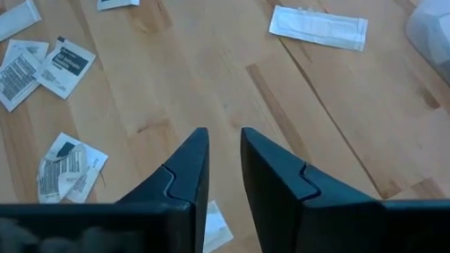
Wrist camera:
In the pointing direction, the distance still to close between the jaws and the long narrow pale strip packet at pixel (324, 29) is 19.5 centimeters.
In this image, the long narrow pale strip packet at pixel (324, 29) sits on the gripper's right.
